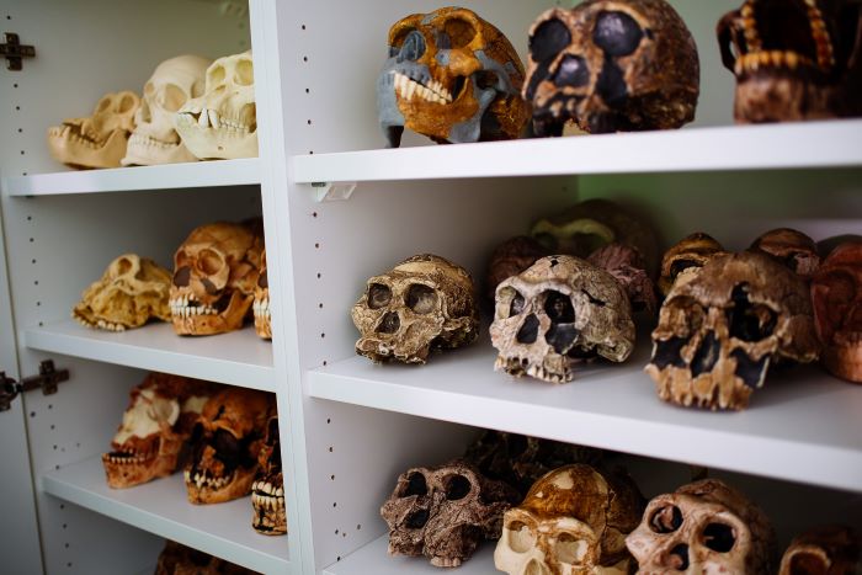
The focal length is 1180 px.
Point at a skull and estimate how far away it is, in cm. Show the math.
Pixel: (730, 331)
Endpoints: (656, 387), (799, 277)
Apparent size = √((799 - 656)² + (387 - 277)²) = 180 px
True size ≈ 18.8 cm
Depth = focal length × true size / apparent size = 1180 × 18.8 / 180 = 123.2 cm
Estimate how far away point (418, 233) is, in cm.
156.9
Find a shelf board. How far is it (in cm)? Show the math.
Pixel: (164, 351)
Endpoints: (24, 334), (270, 363)
Apparent size = √((270 - 24)² + (363 - 334)²) = 248 px
True size ≈ 34.6 cm
Depth = focal length × true size / apparent size = 1180 × 34.6 / 248 = 164.6 cm
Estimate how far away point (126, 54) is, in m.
1.912
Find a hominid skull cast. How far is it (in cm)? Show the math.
Pixel: (451, 80)
Endpoints: (386, 63), (527, 106)
Apparent size = √((527 - 386)² + (106 - 63)²) = 147 px
True size ≈ 17.3 cm
Depth = focal length × true size / apparent size = 1180 × 17.3 / 147 = 138.9 cm
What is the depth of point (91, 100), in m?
1.876
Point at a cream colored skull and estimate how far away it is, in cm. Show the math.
Pixel: (164, 110)
Endpoints: (143, 165), (187, 56)
Apparent size = √((187 - 143)² + (165 - 56)²) = 118 px
True size ≈ 17.2 cm
Depth = focal length × true size / apparent size = 1180 × 17.2 / 118 = 172.0 cm
